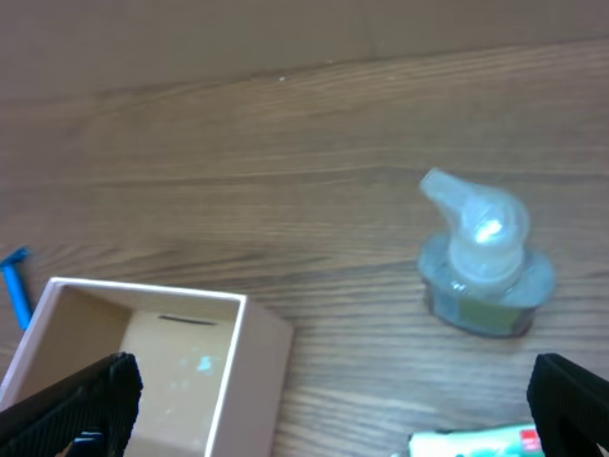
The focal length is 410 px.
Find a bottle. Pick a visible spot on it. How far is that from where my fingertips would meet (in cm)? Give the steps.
Where the fingertips would meet: pixel (327, 378), depth ≈ 9.5 cm
Bottle: pixel (489, 278), depth ≈ 22.7 cm
Ahead = object depth − fingertip depth = 22.7 − 9.5 = 13.2 cm
Right of the fingertips ≈ 8.9 cm
Down from the fingertips ≈ -0.6 cm
Distance = √(ahead² + right² + down²) = √(13.2² + 8.9² + (-0.6)²) = 15.9 cm
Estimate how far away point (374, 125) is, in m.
0.452
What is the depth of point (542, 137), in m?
0.391
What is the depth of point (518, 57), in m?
0.440
